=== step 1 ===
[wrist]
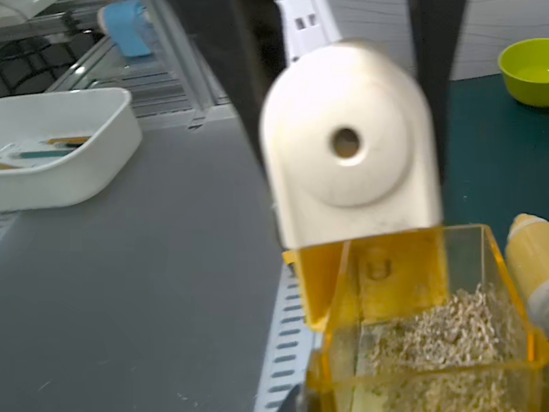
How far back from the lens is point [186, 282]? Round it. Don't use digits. Twenty inches
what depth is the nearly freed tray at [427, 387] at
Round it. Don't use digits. Three inches
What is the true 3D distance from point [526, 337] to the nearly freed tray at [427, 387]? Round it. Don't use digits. One inch
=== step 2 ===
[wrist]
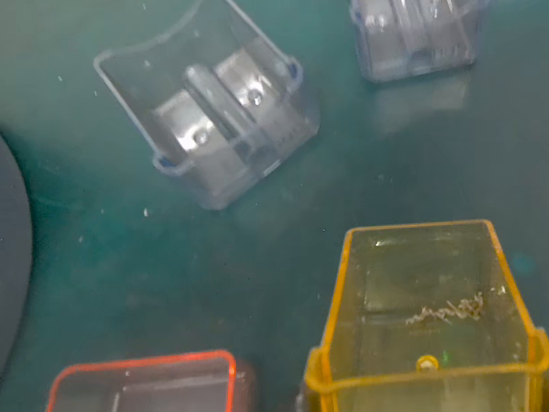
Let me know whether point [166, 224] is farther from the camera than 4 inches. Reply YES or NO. YES
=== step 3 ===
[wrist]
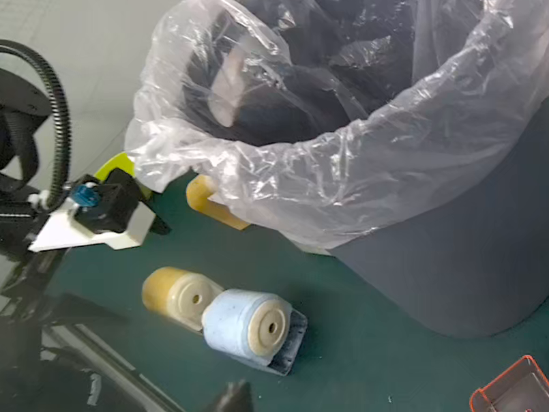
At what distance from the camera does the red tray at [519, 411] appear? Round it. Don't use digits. Fourteen inches
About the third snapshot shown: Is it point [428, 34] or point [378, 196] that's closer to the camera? Point [378, 196]
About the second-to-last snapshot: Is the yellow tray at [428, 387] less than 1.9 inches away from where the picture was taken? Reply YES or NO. NO
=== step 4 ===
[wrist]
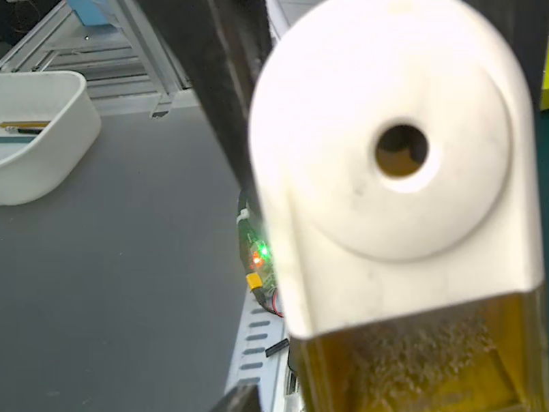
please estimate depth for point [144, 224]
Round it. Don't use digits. Twenty-two inches
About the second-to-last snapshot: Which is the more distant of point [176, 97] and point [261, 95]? Point [261, 95]
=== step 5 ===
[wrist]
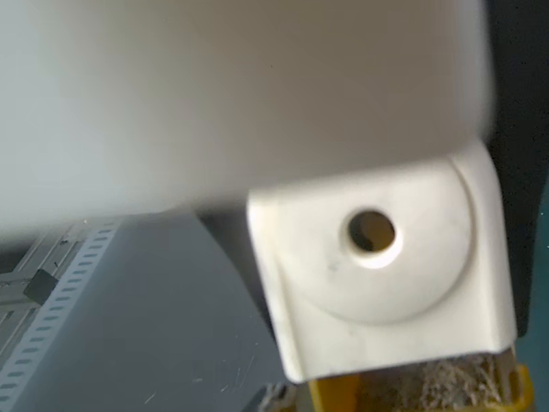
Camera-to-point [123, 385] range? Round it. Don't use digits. Twenty inches
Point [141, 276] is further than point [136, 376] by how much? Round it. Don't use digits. Four inches
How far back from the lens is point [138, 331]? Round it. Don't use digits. Twenty-one inches
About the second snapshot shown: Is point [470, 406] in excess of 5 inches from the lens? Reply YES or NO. NO
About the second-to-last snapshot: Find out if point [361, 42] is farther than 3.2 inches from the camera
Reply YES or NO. NO
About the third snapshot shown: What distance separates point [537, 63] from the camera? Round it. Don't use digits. Eight inches
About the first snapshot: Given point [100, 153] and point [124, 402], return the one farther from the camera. Point [100, 153]
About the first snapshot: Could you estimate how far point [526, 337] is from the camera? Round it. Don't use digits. Three inches
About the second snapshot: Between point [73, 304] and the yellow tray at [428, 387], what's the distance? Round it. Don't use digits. Six inches
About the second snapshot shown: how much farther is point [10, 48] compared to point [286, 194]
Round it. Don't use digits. Two inches
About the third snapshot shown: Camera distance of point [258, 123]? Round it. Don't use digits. Fourteen inches
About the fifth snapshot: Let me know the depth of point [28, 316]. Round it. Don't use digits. Twenty-five inches
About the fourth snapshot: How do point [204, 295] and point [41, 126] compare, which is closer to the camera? Point [204, 295]
